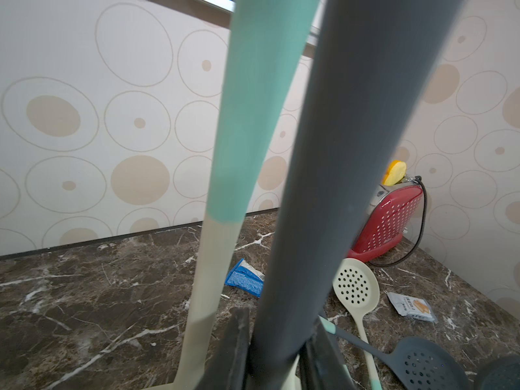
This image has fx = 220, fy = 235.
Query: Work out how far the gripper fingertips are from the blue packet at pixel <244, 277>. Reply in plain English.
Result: Distance from the fingertips to the blue packet at pixel <244, 277>: 331 mm.
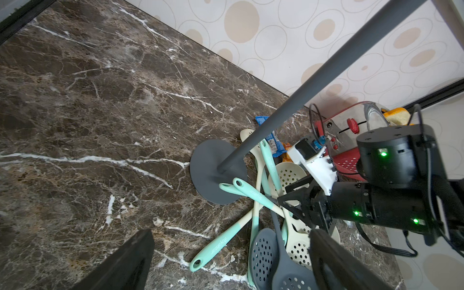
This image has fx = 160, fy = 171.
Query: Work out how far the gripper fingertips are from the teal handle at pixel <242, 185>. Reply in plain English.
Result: Distance from the fingertips to the teal handle at pixel <242, 185>: 212 mm.
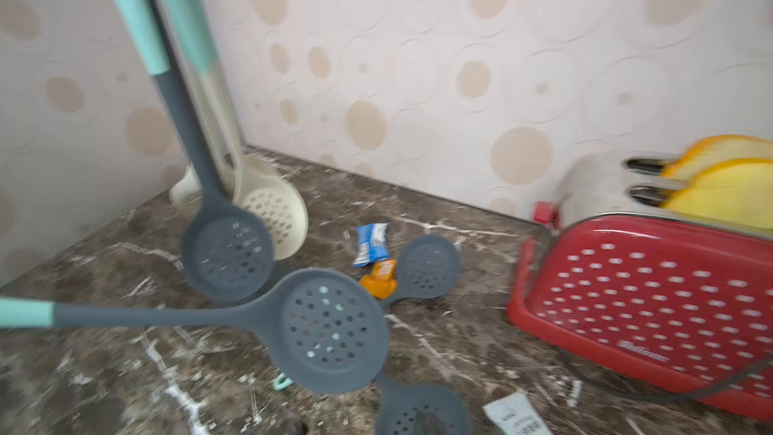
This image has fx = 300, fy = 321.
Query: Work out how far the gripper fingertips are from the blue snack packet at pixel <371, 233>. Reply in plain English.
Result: Distance from the fingertips to the blue snack packet at pixel <371, 233>: 445 mm.
